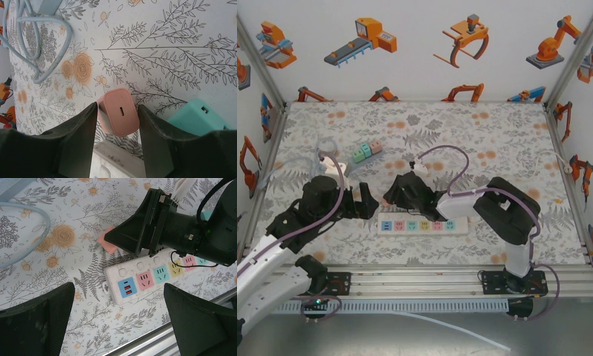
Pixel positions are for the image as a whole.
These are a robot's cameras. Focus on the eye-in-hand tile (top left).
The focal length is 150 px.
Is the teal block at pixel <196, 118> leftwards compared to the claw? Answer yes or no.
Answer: no
